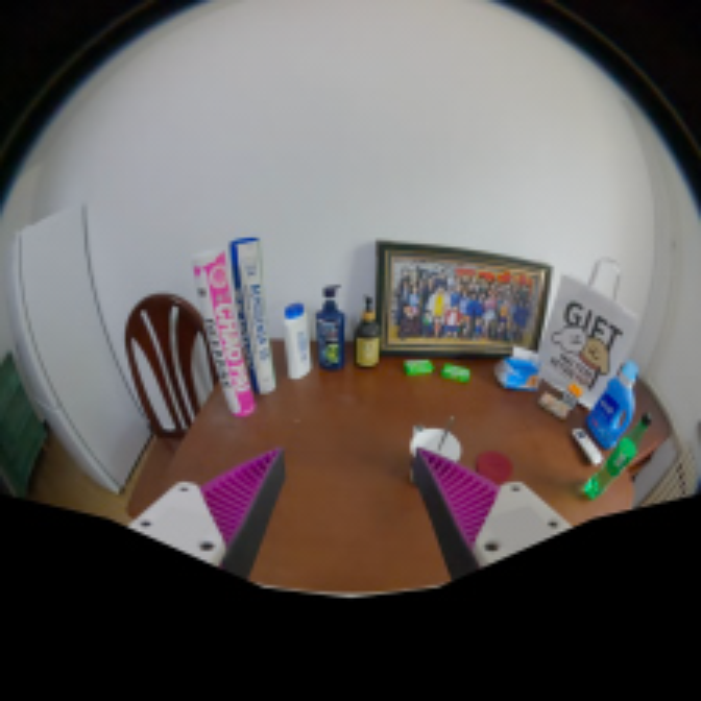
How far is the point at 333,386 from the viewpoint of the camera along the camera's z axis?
74.5 cm

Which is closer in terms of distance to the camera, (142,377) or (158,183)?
(158,183)

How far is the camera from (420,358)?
86.7 cm

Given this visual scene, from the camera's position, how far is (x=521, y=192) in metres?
0.653

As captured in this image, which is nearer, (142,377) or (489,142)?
(489,142)

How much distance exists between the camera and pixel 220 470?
1.596 ft

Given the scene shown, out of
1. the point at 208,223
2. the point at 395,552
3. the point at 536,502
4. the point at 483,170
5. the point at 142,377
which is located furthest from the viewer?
the point at 142,377

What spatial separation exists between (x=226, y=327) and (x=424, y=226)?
2.035 feet

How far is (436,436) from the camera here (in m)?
0.489

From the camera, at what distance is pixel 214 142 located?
596mm

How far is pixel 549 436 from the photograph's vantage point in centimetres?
55.0

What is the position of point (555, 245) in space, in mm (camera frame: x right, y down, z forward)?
(745, -378, 728)

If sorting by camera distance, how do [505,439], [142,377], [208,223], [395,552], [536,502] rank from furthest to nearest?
[142,377] > [208,223] > [505,439] > [395,552] > [536,502]

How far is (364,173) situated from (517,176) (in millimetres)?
512

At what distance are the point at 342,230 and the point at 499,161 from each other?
572 millimetres

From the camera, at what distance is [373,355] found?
788 millimetres

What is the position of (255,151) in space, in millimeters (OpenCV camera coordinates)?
(-292, -602, 630)

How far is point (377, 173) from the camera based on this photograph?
0.674 meters

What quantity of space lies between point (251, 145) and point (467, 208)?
69.6 centimetres

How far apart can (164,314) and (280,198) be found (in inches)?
21.01

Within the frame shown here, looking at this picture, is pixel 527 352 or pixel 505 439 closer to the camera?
pixel 505 439

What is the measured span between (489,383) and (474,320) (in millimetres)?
209

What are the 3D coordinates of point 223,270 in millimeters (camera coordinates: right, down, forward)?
(-241, -150, 465)
